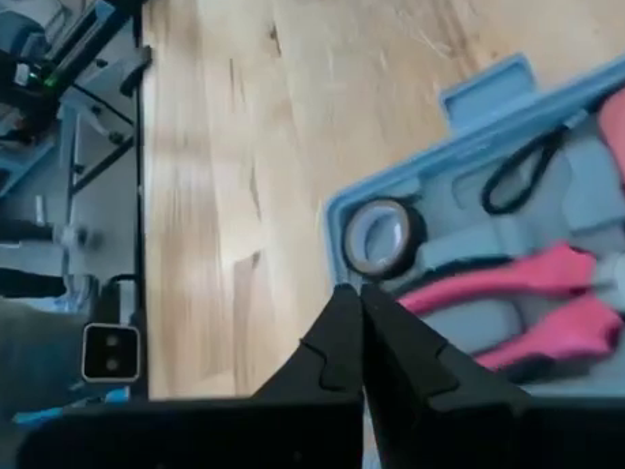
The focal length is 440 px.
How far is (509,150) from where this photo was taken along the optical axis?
0.665 feet

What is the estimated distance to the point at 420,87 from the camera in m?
0.257

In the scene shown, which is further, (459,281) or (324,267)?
(324,267)

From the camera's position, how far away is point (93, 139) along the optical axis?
230.9 cm

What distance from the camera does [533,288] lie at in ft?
0.572

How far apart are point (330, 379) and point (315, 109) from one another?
0.878 feet

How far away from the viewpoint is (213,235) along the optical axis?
344mm

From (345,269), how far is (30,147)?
10.431ft

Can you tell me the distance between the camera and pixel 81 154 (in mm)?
2373

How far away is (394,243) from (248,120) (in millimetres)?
186

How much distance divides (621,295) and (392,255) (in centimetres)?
9.5

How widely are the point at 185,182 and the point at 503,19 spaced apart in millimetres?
270

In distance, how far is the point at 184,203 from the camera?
0.378m

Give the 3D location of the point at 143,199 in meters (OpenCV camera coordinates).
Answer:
(-0.161, -0.033, 0.424)

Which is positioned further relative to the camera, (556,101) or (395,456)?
(556,101)

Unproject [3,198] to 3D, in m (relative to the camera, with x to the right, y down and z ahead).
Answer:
(-2.048, -0.239, 2.949)

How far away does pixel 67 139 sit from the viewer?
8.306 feet

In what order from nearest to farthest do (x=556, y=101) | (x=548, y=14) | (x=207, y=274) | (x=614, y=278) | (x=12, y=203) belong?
(x=614, y=278)
(x=556, y=101)
(x=548, y=14)
(x=207, y=274)
(x=12, y=203)

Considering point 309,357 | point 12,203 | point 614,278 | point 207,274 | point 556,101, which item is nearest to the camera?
point 309,357

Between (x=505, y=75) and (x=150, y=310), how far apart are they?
315mm

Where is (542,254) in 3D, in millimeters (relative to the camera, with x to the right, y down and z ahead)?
(91, 8, 173)

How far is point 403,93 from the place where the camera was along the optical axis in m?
0.263

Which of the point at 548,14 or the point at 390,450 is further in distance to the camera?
the point at 548,14
